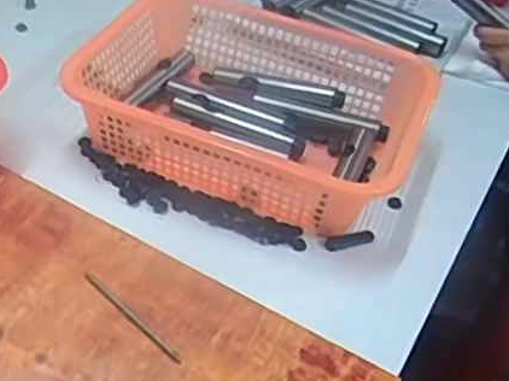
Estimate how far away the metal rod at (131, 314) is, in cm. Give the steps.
Endpoints: (85, 274), (181, 363)
True size ≈ 10.7 cm
Apparent size = √((181 - 85)² + (363 - 274)²) = 131 px
Focal length ≈ 700 px
Depth = focal length · true size / apparent size = 700 · 10.7 / 131 = 57.2 cm
